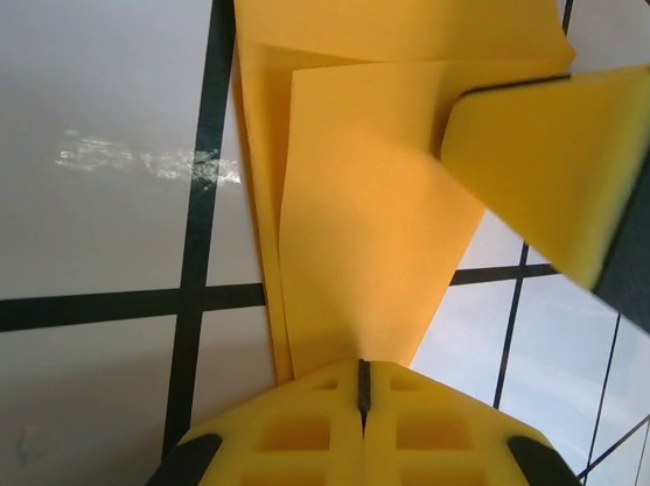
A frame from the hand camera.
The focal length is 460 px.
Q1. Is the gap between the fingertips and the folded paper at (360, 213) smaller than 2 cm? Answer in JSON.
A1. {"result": false}

